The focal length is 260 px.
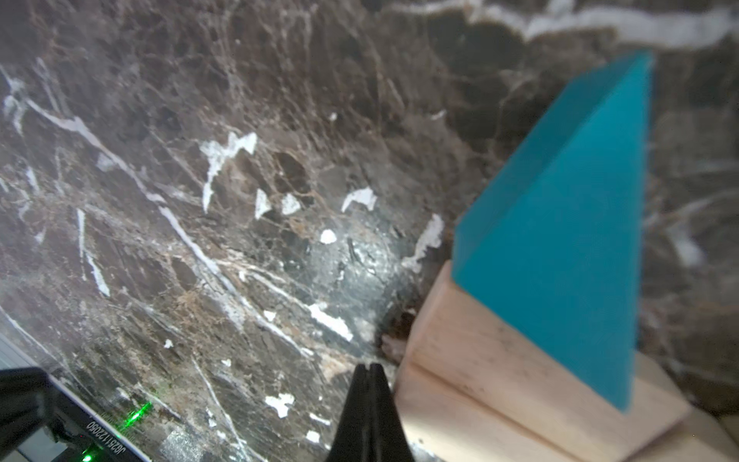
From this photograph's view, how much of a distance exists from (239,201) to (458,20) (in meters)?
0.092

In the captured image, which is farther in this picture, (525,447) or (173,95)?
(173,95)

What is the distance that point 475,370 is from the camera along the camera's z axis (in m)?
0.072

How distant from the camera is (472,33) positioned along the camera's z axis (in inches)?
2.44

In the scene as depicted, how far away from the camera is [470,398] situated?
0.076 metres

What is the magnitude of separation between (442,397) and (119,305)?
0.202m

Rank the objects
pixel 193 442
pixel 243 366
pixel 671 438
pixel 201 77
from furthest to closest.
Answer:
1. pixel 193 442
2. pixel 243 366
3. pixel 201 77
4. pixel 671 438

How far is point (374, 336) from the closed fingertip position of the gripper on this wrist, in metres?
0.015

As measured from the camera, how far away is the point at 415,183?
0.078 metres

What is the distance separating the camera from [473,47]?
2.47 inches

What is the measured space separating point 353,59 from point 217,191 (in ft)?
0.239

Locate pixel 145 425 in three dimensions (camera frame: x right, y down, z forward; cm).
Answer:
(-19.0, 15.5, 22.2)

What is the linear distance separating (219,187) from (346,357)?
85 millimetres

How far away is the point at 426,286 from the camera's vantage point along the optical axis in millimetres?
88

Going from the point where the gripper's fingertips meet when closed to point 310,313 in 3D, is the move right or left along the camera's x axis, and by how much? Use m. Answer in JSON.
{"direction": "left", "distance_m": 0.024}

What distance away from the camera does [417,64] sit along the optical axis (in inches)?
2.67

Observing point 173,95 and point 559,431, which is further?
point 173,95

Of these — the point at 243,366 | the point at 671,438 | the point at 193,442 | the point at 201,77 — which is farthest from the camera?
the point at 193,442

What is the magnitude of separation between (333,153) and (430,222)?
0.121ft

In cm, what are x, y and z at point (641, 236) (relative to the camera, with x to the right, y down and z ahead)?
(6.7, 0.1, 6.3)

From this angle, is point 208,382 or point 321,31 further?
point 208,382

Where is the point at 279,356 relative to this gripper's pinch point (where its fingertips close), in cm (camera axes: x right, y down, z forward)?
(-4.3, 0.7, 3.2)

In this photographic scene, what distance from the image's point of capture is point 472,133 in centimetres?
6.9

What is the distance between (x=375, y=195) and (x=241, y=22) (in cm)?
6.4

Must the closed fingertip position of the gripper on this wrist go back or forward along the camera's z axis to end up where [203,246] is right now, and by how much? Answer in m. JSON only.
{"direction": "forward", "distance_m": 0.025}

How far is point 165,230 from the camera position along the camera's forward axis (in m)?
0.126

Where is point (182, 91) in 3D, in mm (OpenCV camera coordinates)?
(-68, -48, 96)
